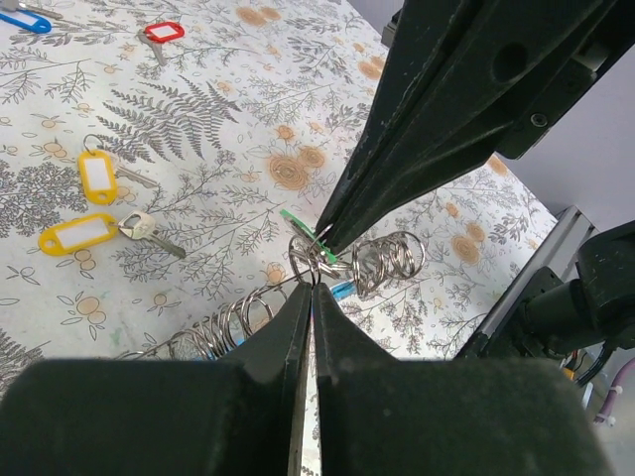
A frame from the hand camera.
At which pixel can you see a blue tag, and how far away, in cm? 24,20, 34 cm
How far does the camera sit from the spot at pixel 158,129, in cm? No need to be exact. 34 cm
Find a loose silver key. Give the pixel, then the depth in cm. 149,229, 29 cm
Find a red tag and give the pixel. 164,33
